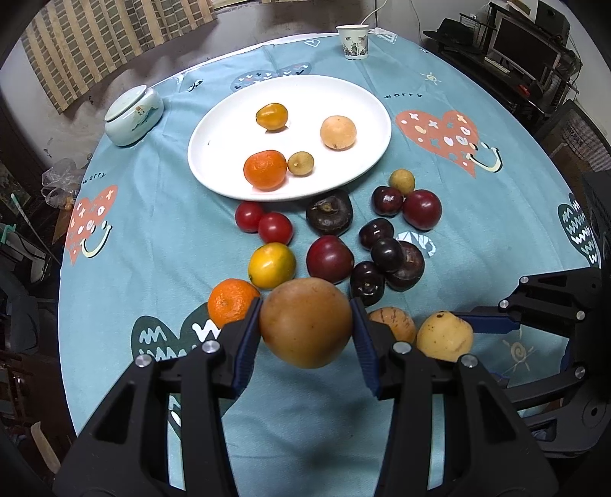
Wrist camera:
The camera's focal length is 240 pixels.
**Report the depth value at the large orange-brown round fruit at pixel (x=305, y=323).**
Around 9.4cm

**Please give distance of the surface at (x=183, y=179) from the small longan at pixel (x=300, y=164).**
Around 16.2cm

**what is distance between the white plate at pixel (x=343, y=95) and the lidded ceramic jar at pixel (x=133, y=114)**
Around 37.1cm

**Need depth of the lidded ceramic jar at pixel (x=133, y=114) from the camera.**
Around 29.5cm

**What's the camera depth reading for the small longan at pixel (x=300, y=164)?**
Around 22.6cm

